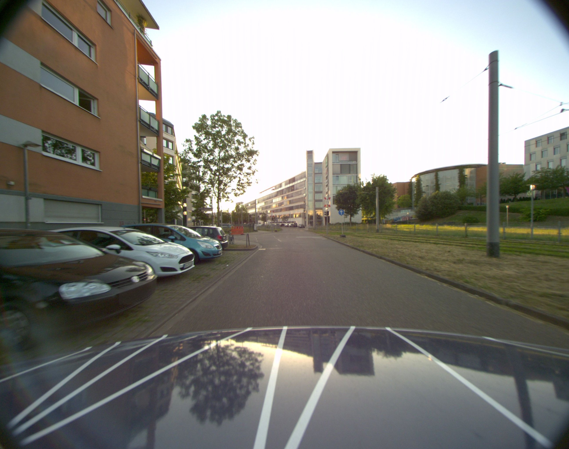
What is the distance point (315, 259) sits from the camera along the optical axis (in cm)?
908

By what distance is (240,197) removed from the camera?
15637 mm

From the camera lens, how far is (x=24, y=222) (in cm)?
760

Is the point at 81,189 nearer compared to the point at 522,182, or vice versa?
the point at 81,189

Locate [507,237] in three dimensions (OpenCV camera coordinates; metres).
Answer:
(18.11, 0.92, 16.31)

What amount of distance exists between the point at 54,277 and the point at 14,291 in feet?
1.62

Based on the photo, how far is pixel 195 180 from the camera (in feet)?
38.7

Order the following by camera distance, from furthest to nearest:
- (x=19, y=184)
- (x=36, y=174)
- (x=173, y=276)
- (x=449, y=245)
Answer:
(x=449, y=245)
(x=36, y=174)
(x=19, y=184)
(x=173, y=276)

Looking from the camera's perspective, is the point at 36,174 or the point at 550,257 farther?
the point at 36,174

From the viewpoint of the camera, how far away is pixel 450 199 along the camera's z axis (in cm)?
6318

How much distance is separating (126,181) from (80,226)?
399 cm

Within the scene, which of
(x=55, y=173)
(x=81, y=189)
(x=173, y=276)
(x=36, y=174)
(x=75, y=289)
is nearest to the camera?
(x=75, y=289)

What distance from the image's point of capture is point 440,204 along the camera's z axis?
64608 mm

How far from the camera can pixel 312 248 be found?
13.2 meters

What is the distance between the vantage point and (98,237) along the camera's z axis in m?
5.09

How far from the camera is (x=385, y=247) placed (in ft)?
39.6

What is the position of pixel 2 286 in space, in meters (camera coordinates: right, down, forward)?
(-3.46, 0.73, 2.44)

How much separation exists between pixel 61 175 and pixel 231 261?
8.43 metres

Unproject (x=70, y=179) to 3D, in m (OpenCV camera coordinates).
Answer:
(-9.92, -2.15, 9.20)

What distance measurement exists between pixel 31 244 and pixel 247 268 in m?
5.39

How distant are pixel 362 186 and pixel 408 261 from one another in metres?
29.3

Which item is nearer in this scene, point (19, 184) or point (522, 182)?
point (19, 184)

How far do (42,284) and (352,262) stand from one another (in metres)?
8.45
